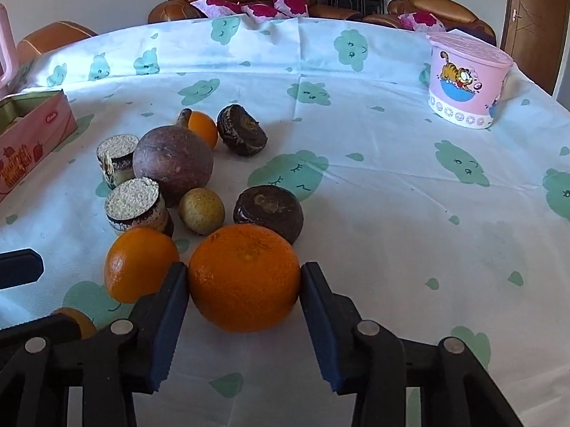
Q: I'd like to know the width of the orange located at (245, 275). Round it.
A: roughly 4 cm
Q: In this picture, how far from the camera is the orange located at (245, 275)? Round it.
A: It's roughly 10 cm from the lens.
